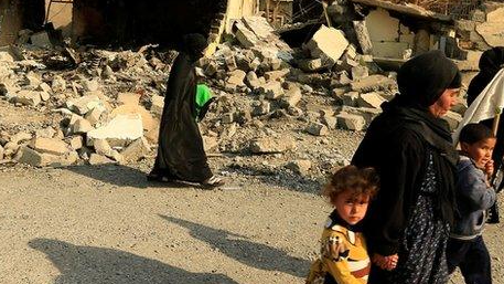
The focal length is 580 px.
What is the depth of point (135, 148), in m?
6.336
